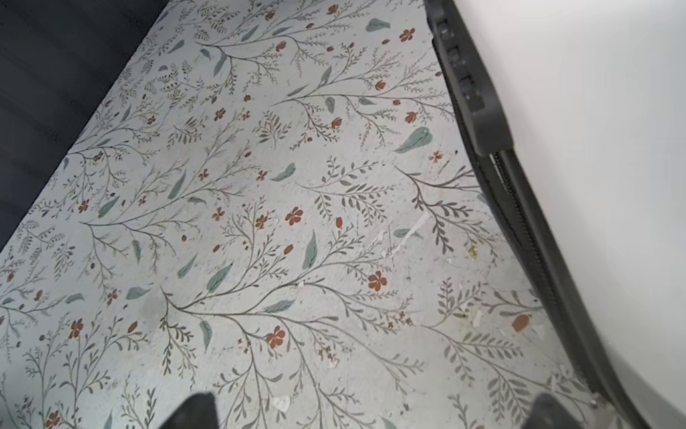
### whether point [554, 65] is farther from the viewer than point [185, 185]
Write 1 for yes and 0 for no.
0

### Depth ordering question: point [369, 261] in front of point [44, 0] relative to the camera? Write 1 for yes and 0 for no.
1

### Tell me the distance between point [574, 37] and point [44, 0]. No need to be exact.
31 inches

